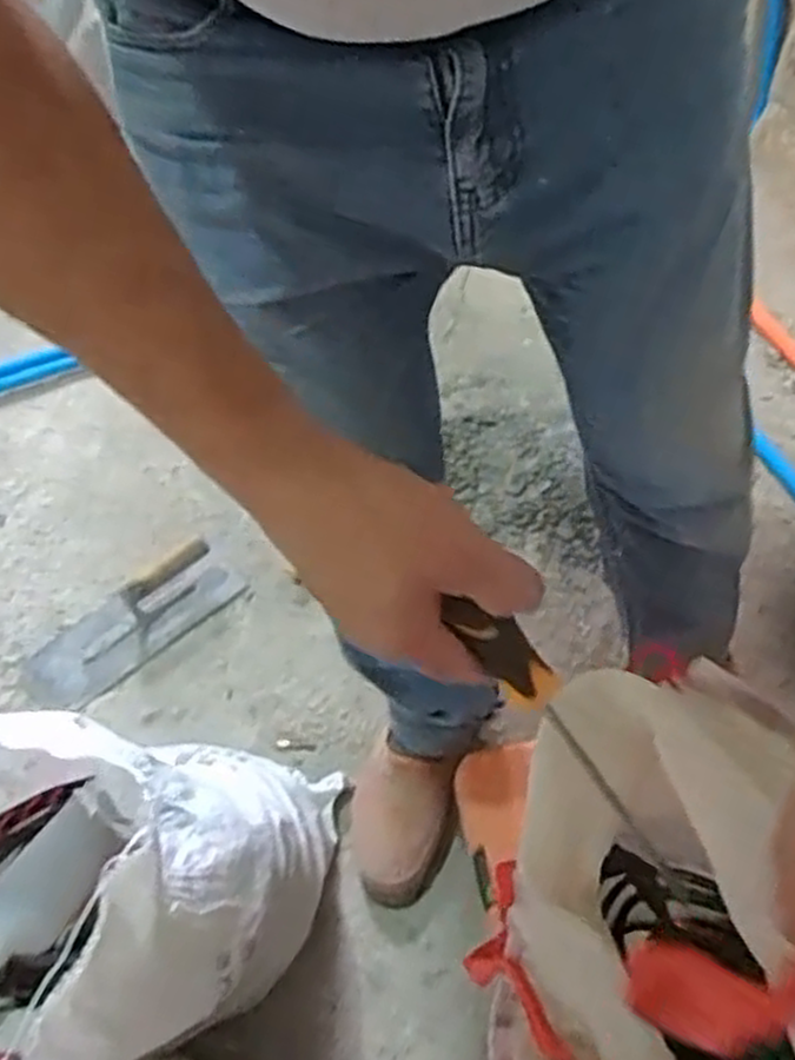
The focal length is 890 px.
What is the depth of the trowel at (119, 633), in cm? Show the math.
Opposite edges: (30, 700), (221, 565)
Real size ≈ 29.0 cm
Size in pixels = √((221 - 30)² + (700 - 565)²) = 234 px
Distance = focal length × real size / size in pixels = 890 × 29.0 / 234 = 110.3 cm
